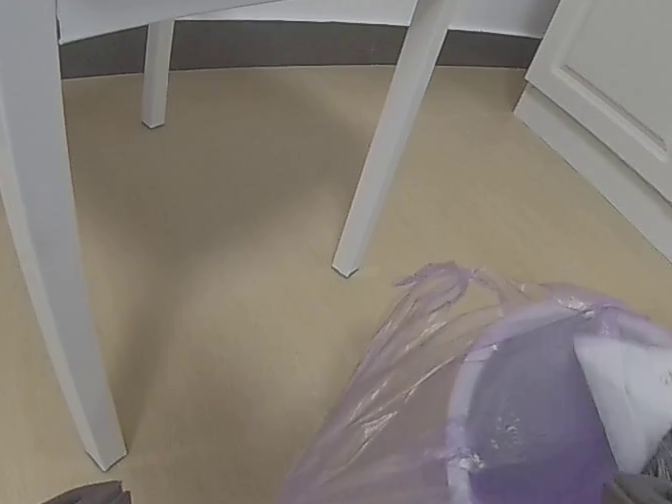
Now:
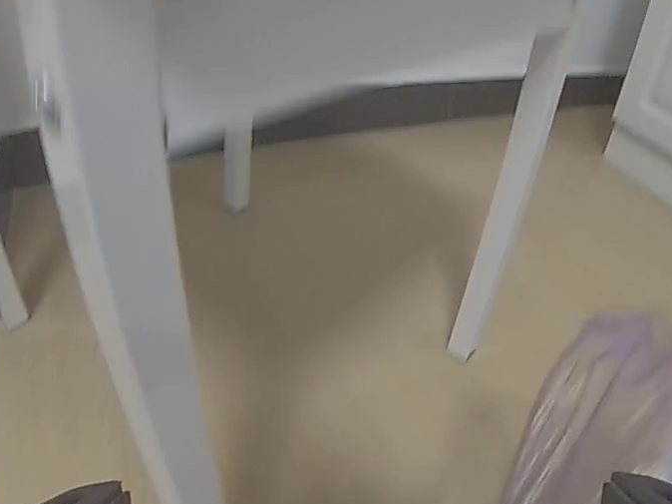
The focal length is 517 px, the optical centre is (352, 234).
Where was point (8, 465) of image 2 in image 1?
out of view
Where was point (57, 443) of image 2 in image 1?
out of view
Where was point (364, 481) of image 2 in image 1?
[240, 374]
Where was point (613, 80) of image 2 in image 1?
[530, 43]
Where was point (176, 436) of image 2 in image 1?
[60, 285]
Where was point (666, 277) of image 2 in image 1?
[549, 228]
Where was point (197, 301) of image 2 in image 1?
[106, 208]
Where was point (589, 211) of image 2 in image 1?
[488, 160]
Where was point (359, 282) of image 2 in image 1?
[258, 202]
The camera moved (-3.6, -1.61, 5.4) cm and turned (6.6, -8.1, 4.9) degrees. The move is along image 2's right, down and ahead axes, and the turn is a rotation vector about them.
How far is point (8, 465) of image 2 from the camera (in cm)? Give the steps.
In image 1: out of view, so can't triangulate
Depth ~ 37.8 cm
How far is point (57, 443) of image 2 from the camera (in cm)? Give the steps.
In image 1: out of view, so can't triangulate
Depth ~ 40.5 cm
